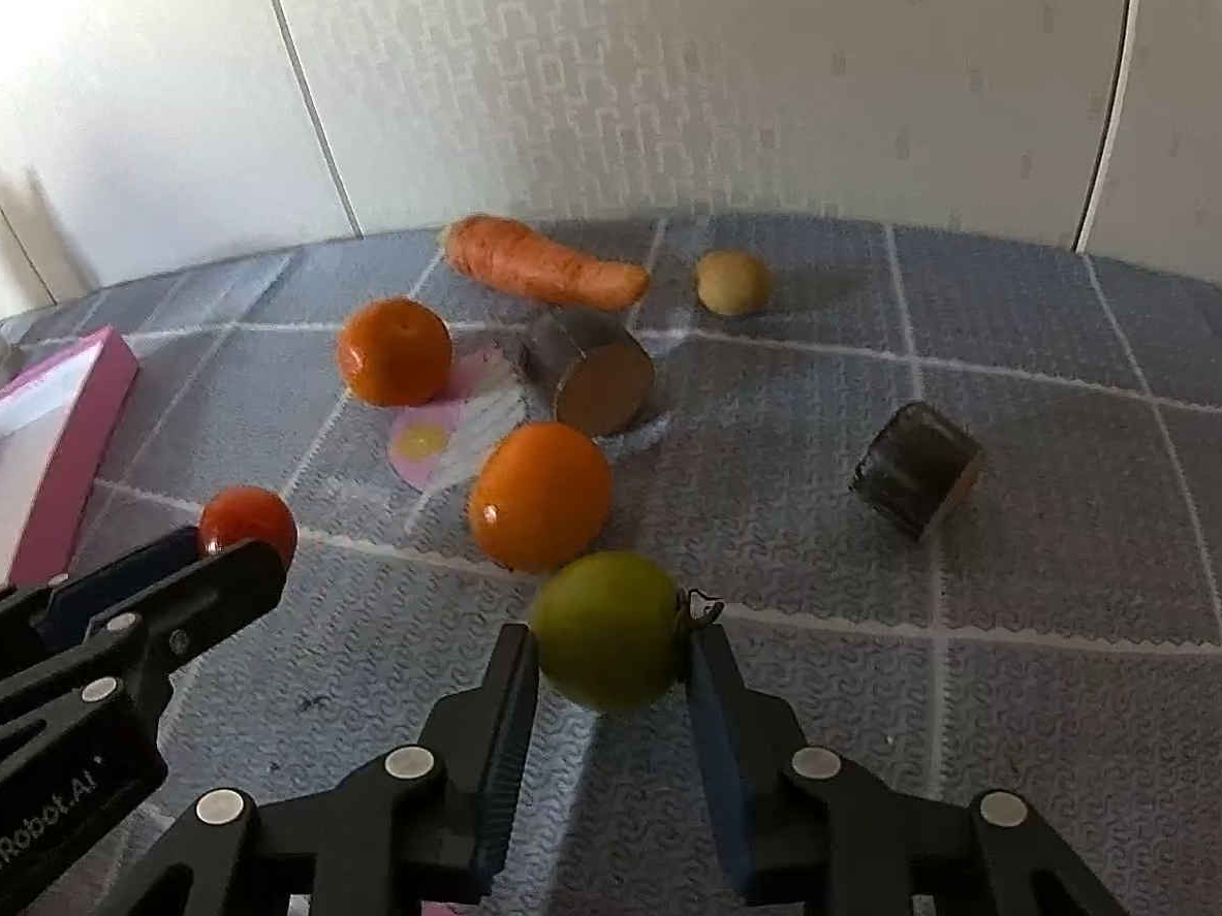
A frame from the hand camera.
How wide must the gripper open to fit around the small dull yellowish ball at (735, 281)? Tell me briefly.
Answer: It's about 27 mm across.
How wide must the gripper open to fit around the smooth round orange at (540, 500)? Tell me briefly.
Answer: Around 35 mm across.
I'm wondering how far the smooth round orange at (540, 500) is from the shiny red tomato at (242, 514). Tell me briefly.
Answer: Roughly 79 mm.
